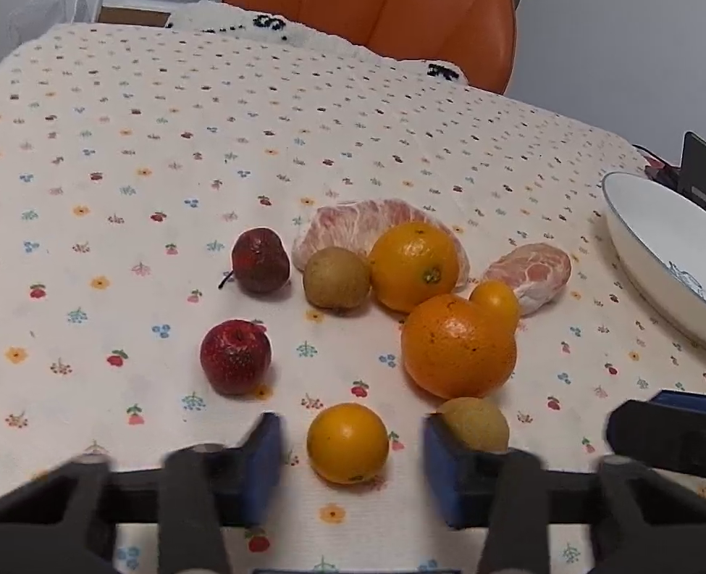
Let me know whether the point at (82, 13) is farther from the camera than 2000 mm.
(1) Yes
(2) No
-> (2) No
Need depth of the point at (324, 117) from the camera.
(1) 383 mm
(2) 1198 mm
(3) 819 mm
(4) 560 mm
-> (1) 383 mm
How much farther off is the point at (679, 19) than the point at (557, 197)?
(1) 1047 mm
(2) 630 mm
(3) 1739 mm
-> (2) 630 mm
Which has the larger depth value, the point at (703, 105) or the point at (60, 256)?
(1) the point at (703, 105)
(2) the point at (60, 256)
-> (1) the point at (703, 105)
